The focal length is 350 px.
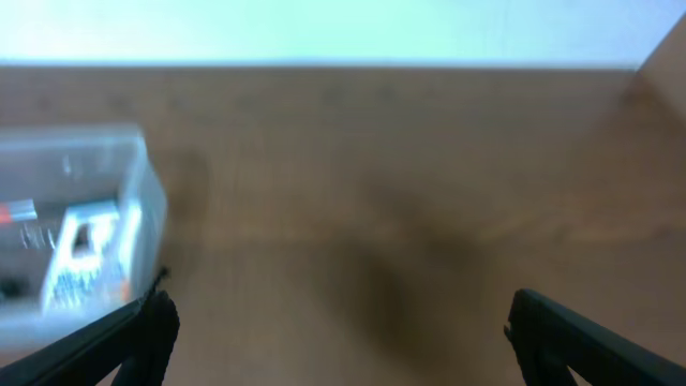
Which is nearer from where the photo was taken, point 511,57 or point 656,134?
point 656,134

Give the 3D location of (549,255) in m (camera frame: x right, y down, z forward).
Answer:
(0.232, 0.071, 0.382)

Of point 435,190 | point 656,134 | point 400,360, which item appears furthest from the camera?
point 656,134

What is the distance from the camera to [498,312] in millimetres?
342

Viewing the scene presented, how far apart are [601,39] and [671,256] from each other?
0.400 meters

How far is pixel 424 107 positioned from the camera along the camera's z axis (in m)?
0.537

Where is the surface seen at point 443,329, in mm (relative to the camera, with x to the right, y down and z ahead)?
(99, 132, 331)

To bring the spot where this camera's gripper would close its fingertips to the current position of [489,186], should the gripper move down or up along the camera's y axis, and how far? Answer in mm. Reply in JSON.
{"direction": "up", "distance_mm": 42}

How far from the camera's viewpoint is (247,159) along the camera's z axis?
46.4cm

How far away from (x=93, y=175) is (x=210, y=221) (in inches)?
5.80

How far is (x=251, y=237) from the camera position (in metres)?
0.391

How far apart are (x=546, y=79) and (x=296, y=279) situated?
538 mm

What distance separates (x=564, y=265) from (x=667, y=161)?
26.0 cm

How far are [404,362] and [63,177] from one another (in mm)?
428

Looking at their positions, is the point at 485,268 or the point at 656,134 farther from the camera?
the point at 656,134

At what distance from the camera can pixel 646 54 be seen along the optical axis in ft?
2.003

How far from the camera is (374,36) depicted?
0.579 m

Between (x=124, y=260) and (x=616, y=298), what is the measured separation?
1.618 ft

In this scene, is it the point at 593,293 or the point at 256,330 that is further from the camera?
the point at 593,293

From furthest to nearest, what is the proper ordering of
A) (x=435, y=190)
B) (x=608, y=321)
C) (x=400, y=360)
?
(x=435, y=190)
(x=608, y=321)
(x=400, y=360)

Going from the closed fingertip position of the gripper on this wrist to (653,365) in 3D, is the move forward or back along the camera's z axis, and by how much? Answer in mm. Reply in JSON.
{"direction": "back", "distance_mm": 36}

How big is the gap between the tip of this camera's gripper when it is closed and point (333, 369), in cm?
24.7

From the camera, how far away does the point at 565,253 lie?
383 millimetres

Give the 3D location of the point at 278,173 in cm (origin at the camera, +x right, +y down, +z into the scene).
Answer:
(-8.0, -2.4, 45.0)

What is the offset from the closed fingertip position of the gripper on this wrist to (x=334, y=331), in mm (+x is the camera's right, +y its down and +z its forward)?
(-4, 98, 234)

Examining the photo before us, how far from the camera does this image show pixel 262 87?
0.562 m

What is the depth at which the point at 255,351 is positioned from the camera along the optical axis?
0.317 m
